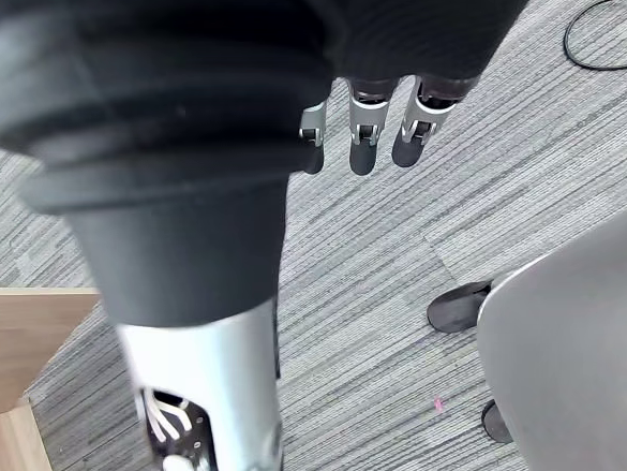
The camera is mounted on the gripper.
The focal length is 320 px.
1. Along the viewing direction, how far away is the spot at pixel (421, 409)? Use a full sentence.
Relative to the camera, the spot at pixel (421, 409) sits at a depth of 53.1 centimetres.
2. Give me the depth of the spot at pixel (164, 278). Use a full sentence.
Judging by eye, the spot at pixel (164, 278) is 4.3 centimetres from the camera.
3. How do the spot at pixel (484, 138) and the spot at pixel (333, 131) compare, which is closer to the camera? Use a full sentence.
Comparing the spot at pixel (484, 138) and the spot at pixel (333, 131), the smaller distance from the camera belongs to the spot at pixel (484, 138).
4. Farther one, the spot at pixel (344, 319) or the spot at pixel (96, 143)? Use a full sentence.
When the spot at pixel (344, 319) and the spot at pixel (96, 143) are compared by camera distance, the farther is the spot at pixel (344, 319).
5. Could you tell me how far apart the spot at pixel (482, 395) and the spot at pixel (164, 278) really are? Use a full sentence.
distance from the spot at pixel (482, 395) to the spot at pixel (164, 278) is roughly 60.5 centimetres
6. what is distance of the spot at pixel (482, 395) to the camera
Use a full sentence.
The distance from the camera to the spot at pixel (482, 395) is 51.0 centimetres.
